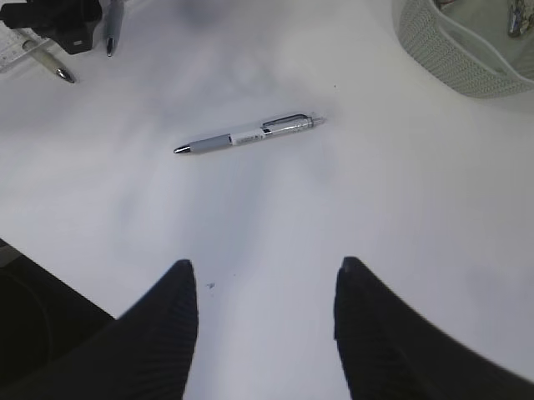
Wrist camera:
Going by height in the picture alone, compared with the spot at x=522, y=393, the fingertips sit higher.
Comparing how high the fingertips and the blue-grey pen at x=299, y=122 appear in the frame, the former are lower.
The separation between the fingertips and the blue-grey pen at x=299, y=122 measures 29.5 centimeters.
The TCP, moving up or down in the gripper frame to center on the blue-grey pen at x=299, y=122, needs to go 3.8 centimeters down.
